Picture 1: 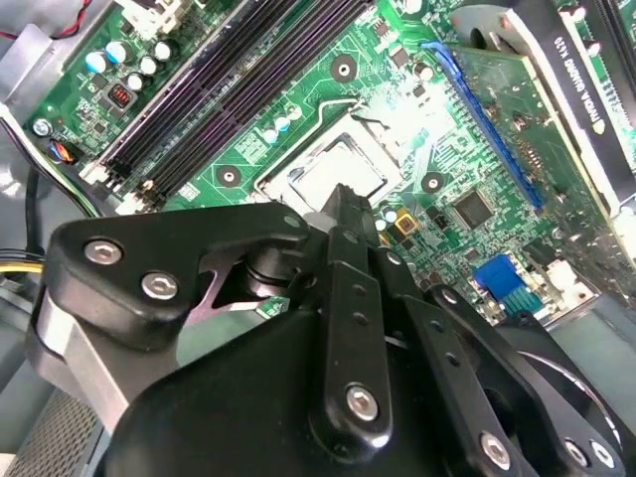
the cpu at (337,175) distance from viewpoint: 19.7 cm
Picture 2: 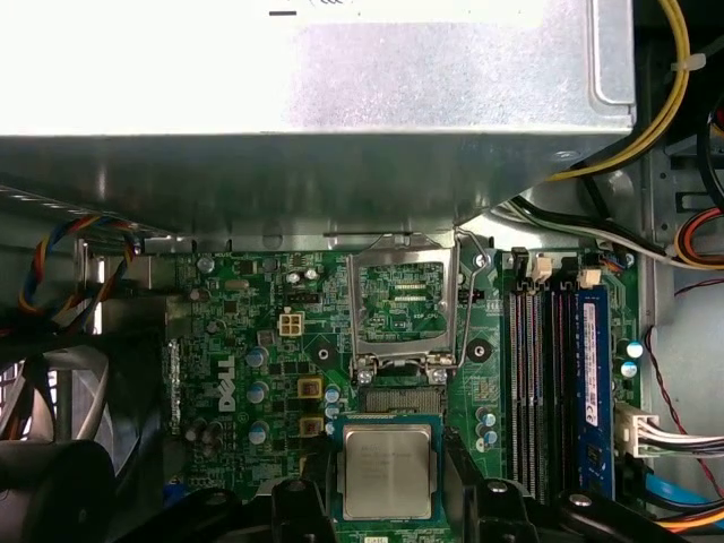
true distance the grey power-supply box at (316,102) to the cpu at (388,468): 12.0 cm
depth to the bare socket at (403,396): 21.4 cm
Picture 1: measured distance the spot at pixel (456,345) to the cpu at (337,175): 12.3 cm
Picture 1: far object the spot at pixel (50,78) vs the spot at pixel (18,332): the spot at pixel (18,332)
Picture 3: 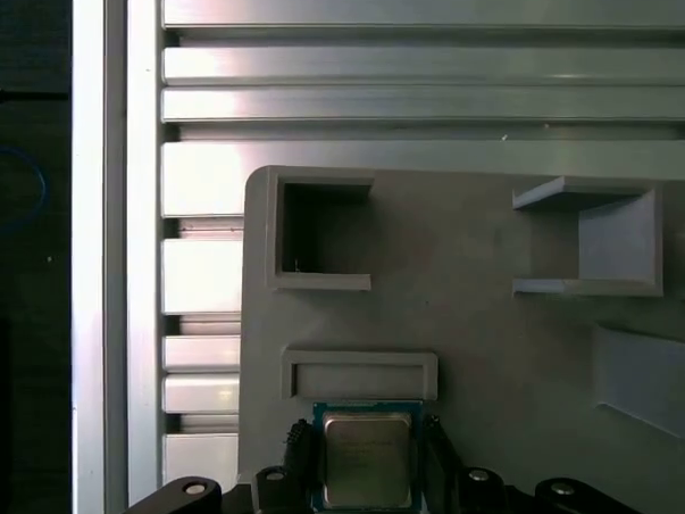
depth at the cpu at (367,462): 14.3 cm
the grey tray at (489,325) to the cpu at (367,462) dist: 7.3 cm
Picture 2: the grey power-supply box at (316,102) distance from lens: 7.5 cm
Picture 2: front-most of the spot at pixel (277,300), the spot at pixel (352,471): the spot at pixel (352,471)
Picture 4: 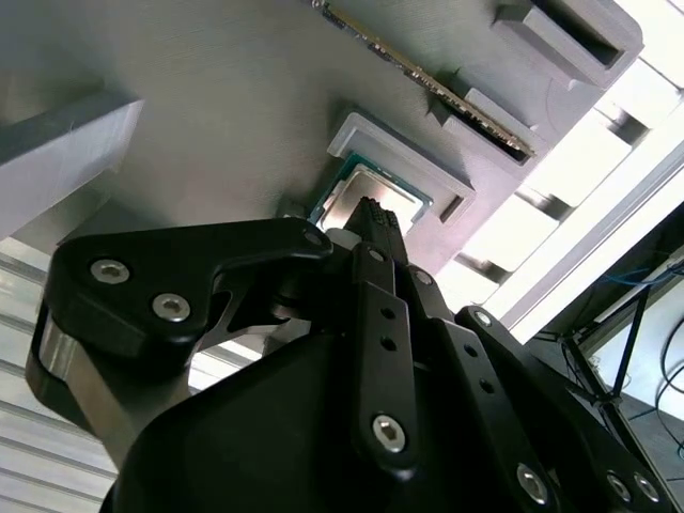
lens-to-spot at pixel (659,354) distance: 118.8 cm
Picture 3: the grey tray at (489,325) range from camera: 17.9 cm
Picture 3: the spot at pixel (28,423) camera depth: 100.7 cm
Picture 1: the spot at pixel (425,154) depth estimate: 20.1 cm
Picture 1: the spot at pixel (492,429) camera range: 7.0 cm
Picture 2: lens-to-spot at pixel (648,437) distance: 19.0 cm
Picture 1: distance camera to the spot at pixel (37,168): 18.1 cm
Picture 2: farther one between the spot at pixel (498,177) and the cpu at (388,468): the cpu at (388,468)
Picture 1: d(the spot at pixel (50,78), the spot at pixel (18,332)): 15.1 cm
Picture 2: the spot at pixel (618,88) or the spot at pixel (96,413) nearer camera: the spot at pixel (618,88)
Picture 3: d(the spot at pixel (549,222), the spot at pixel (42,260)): 115.3 cm
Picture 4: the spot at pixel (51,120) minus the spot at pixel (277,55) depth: -2.6 cm
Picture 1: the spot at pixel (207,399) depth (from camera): 5.9 cm
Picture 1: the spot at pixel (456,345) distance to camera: 8.9 cm
